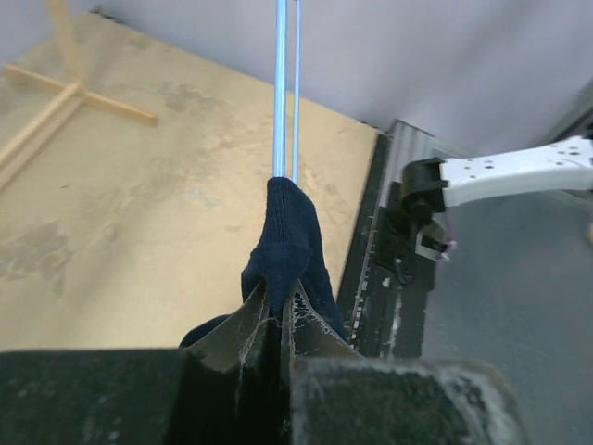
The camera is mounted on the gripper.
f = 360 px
How far does point (435, 81) lie from the point of view of this shot? (in cm)
About 74.0 centimetres
Looking at this photo, what's the depth of point (372, 226)? (in cm)
About 67.2 centimetres
Point (114, 289): more than 100 centimetres from the lens or not?
No
Estimate depth: point (550, 212). (in cm)
About 81.5 centimetres
Estimate the camera's range to point (404, 245). (in cm)
About 65.3 centimetres
depth from camera for point (265, 98)
(in cm)
About 78.5 centimetres
